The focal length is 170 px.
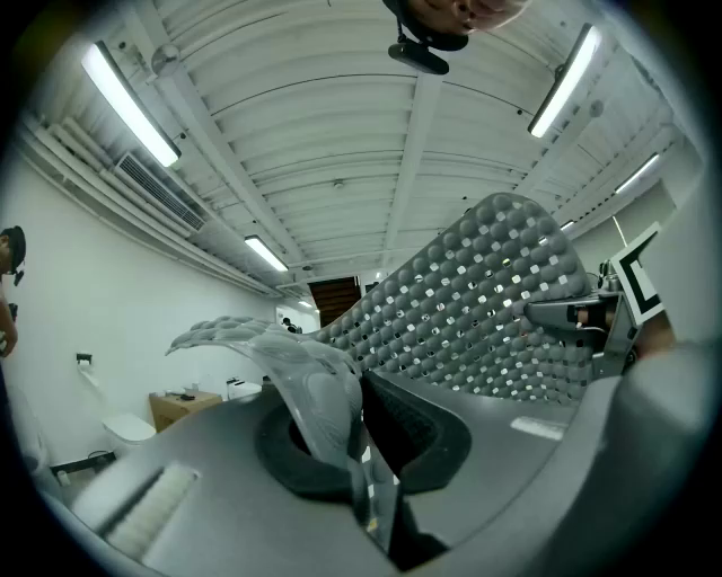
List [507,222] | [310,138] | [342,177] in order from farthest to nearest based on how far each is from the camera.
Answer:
[342,177] → [310,138] → [507,222]

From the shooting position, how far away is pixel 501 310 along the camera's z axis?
0.666ft

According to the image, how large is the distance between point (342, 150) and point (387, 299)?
1.79 metres

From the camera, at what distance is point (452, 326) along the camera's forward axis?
23.4 cm

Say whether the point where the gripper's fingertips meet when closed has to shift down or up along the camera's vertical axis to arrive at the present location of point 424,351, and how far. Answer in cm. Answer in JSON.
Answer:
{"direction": "down", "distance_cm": 4.6}

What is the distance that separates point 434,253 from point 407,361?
17.6 cm

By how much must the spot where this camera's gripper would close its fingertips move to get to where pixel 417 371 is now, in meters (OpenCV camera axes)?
(0.084, 0.082, 0.143)

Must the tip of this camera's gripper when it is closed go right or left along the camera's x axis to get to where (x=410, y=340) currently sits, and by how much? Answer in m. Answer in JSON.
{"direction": "right", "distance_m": 0.070}

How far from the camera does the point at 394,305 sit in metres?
0.27

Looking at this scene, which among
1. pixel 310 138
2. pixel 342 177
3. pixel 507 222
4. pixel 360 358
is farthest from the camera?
pixel 342 177

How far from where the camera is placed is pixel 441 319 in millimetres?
241

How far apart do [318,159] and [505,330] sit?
1.97 meters

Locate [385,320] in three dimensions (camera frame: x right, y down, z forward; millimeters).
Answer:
(40, 54, 278)

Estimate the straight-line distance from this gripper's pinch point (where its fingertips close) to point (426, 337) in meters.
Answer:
0.17

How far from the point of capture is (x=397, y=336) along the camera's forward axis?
0.889ft

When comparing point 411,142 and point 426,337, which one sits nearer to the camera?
point 426,337

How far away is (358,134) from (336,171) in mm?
477

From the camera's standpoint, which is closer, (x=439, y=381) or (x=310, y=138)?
(x=439, y=381)

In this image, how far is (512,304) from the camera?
19.6 centimetres

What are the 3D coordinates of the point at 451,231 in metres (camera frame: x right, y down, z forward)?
(0.132, -0.083, 0.225)

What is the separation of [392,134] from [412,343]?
1.89 m

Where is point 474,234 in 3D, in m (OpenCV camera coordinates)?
(0.160, -0.076, 0.211)

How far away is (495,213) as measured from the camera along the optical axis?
191 millimetres

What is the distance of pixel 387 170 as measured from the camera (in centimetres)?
172.3

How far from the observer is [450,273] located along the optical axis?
0.23 metres

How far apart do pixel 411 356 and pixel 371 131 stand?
1.85m

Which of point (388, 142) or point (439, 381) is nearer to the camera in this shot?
point (439, 381)
